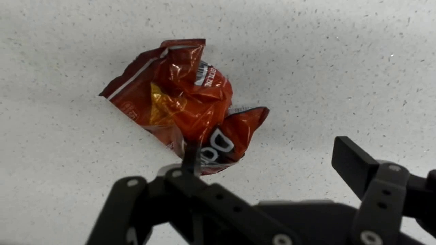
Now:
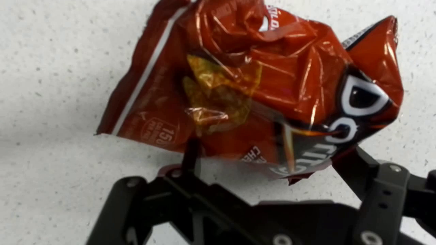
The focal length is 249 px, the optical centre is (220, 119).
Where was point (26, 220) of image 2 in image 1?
[87, 81]
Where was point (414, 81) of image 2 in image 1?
[410, 25]
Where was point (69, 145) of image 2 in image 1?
[124, 28]
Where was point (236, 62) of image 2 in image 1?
moved
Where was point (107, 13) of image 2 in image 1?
out of view
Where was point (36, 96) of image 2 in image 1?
out of view
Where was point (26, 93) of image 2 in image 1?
out of view
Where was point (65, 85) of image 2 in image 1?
out of view
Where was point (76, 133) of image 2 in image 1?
[131, 19]
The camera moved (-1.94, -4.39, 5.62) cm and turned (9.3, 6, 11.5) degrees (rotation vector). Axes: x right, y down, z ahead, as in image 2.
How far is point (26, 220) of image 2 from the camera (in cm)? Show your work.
Same point in image 1: (87, 81)
Lens distortion: small
Corrected for the turn = (87, 81) rotated by (-9.3, -6, -11.5) degrees = (51, 152)
Disparity in y = 152 - 220 = -68 px
Pixels from centre = 152 - 119 = 33 px
Depth = (focal length * move down - pixels from centre * move ahead) / disparity = (249 * (-4.39) - 33 * 5.62) / (-68) = (-1093.11 - 185.46) / (-68) = -1278.57 / (-68) = 18.8 cm
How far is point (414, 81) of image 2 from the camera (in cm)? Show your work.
Same point in image 1: (410, 25)
Lens distortion: small
Corrected for the turn = (410, 25) rotated by (-9.3, -6, -11.5) degrees = (348, 44)
Disparity in x = 348 - 414 = -66 px
Pixels from centre = 348 - 220 = 128 px
Depth = (focal length * move right - pixels from centre * move ahead) / disparity = (249 * (-1.94) - 128 * 5.62) / (-66) = (-483.06 - 719.36) / (-66) = -1202.42 / (-66) = 18.2 cm
